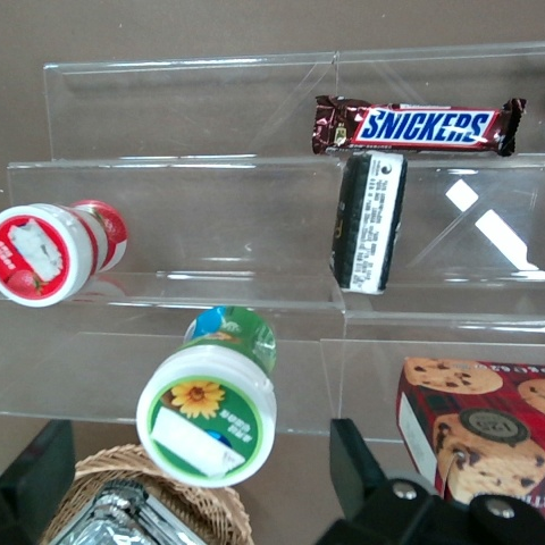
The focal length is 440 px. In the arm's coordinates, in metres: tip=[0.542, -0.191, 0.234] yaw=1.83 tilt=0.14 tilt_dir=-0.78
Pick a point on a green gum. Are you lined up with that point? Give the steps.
Green gum: pixel (207, 411)
Where the gripper would land: (208, 408)
Gap right in the picture: about 0.000 m
Gap up in the picture: about -0.001 m
Picture right, in the arm's axes = (cos(yaw), sin(yaw)) = (cos(1.83), sin(1.83)) = (-0.256, 0.967)
Picture up, in the arm's axes = (-sin(yaw), cos(yaw)) = (-0.967, -0.256)
Move = gap right * picture right + gap up * picture up = 0.000 * (-0.256, 0.967) + (-0.001) * (-0.967, -0.256) = (0.001, 0.000) m
Target = tip + move = (0.542, -0.191) + (0.001, 0.000) = (0.543, -0.191) m
Distance to move = sqrt(0.001^2 + 0.000^2) = 0.001 m
Lined up (within 0.02 m)? 0.001 < 0.02, so yes
